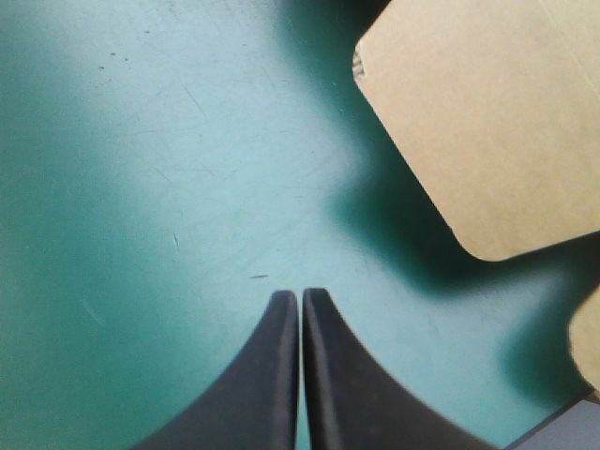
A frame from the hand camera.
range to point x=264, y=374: 3.1 in.
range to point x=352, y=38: 13.0 in.
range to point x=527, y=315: 9.7 in.
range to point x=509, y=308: 9.7 in.
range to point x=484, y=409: 8.8 in.
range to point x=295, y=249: 10.1 in.
